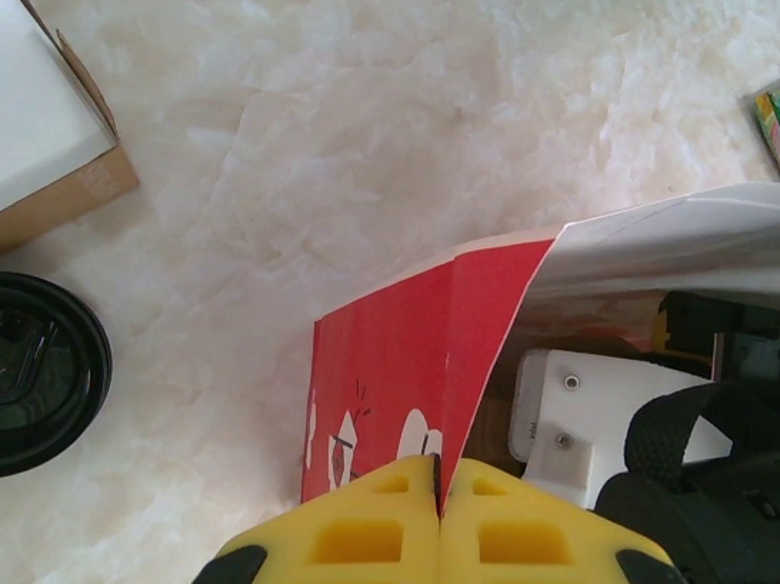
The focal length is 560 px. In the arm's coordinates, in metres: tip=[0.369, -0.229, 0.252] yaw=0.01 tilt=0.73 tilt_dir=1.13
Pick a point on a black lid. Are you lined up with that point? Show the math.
Black lid: pixel (49, 341)
Spot straight below the gripper: (287, 419)
Gap right in the image ≈ -0.113 m
Gap up in the image ≈ 0.037 m
Image right, in the arm's axes = (cos(yaw), sin(yaw)) = (cos(0.01), sin(0.01)) = (1.000, 0.010)
Image up, in the arm's axes = (-sin(yaw), cos(yaw)) = (-0.010, 1.000)
Move = gap right × image right + gap up × image up = -0.113 × (1.000, 0.010) + 0.037 × (-0.010, 1.000) = (-0.113, 0.036) m
Target = tip + move = (0.369, -0.229) + (-0.113, 0.036) = (0.256, -0.193) m
Distance to move = √((-0.113)² + 0.036²) = 0.119 m
Lined up (within 0.02 m)? 0.119 ≥ 0.02, so no
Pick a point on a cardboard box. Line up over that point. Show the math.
Cardboard box: pixel (57, 160)
Spot straight below the gripper: (287, 419)
Gap right in the image ≈ -0.113 m
Gap up in the image ≈ 0.118 m
Image right, in the arm's axes = (cos(yaw), sin(yaw)) = (cos(0.01), sin(0.01)) = (1.000, 0.010)
Image up, in the arm's axes = (-sin(yaw), cos(yaw)) = (-0.010, 1.000)
Move = gap right × image right + gap up × image up = -0.113 × (1.000, 0.010) + 0.118 × (-0.010, 1.000) = (-0.114, 0.117) m
Target = tip + move = (0.369, -0.229) + (-0.114, 0.117) = (0.255, -0.112) m
Distance to move = √((-0.114)² + 0.117²) = 0.163 m
Lined up before moving (within 0.02 m)? 0.163 ≥ 0.02, so no
